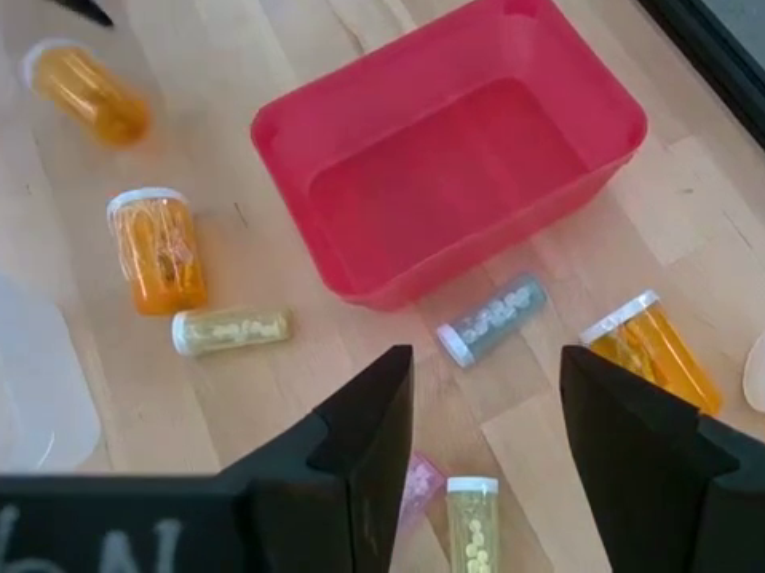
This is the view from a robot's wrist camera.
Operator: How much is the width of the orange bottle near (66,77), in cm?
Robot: about 3.7 cm
